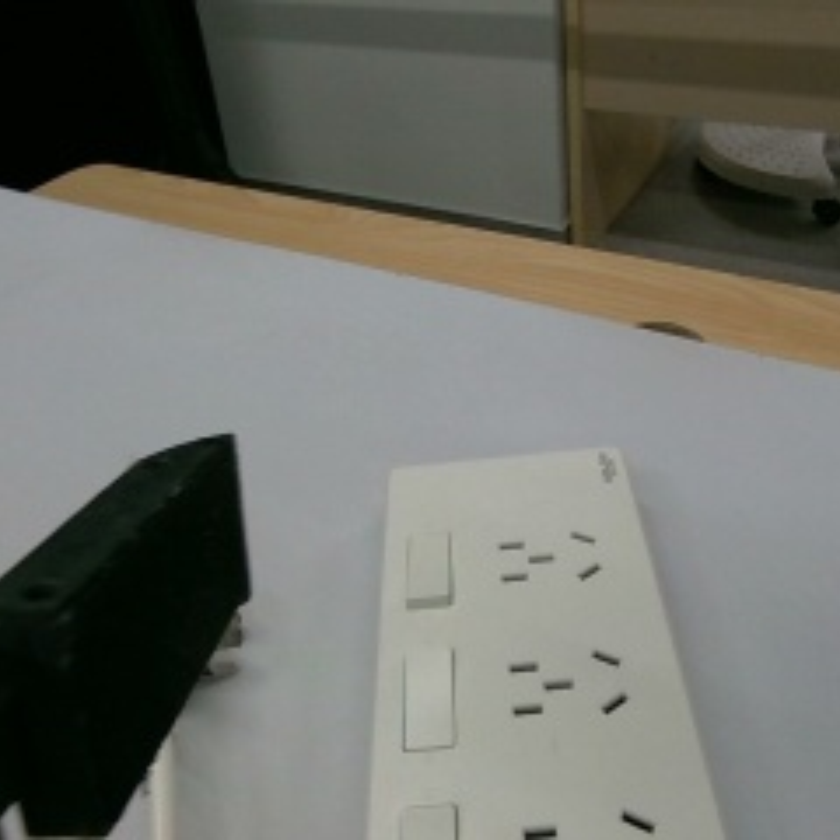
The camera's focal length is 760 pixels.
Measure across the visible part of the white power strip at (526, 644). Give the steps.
Real span ≈ 8.3 cm
Opposite edges: (379, 644), (670, 644)
Apparent span = 670 - 379 = 291 px
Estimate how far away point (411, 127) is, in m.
1.569
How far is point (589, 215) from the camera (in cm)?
159.1
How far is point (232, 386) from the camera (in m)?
0.365
